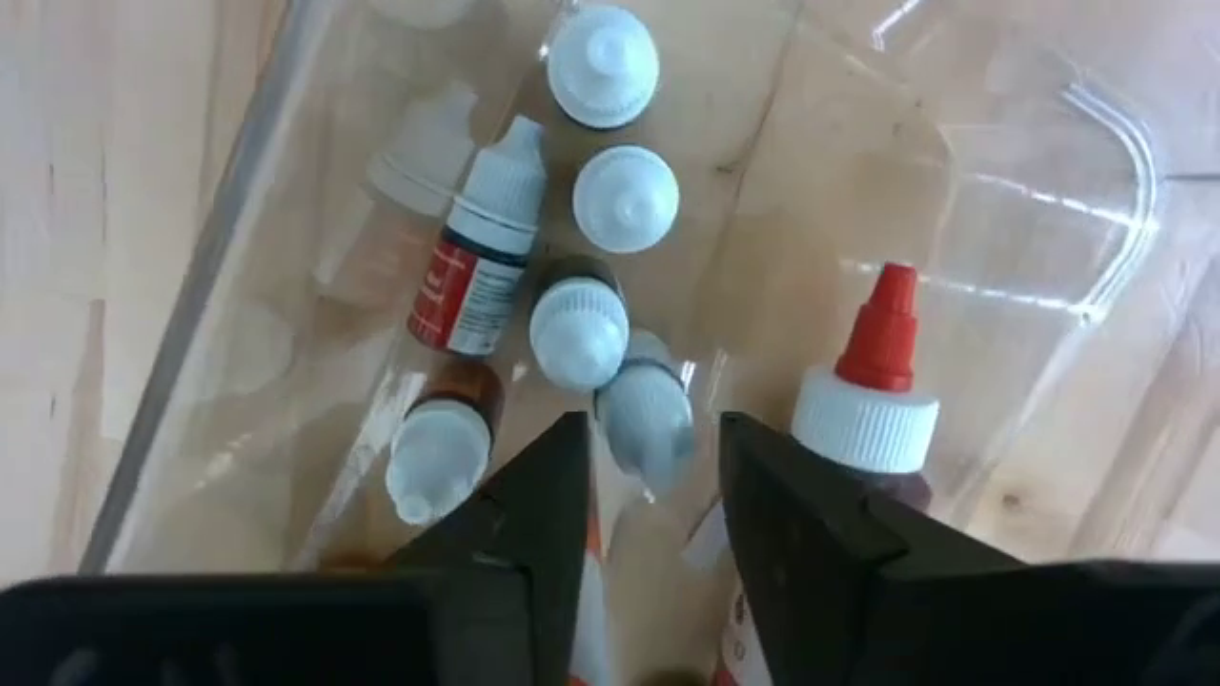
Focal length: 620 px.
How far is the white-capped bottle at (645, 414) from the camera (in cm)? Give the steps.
Physical span ≈ 1.7 cm
Edge pixels: (604, 433), (687, 395)
Span in the image = √((687 − 604)² + (433 − 395)²) = 91 px
Distance from the camera = focal length × physical span / span in the image = 620 × 1.7 / 91 = 11.6 cm
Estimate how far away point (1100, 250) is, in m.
0.15
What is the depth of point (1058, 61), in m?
0.13
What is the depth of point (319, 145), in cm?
13.1
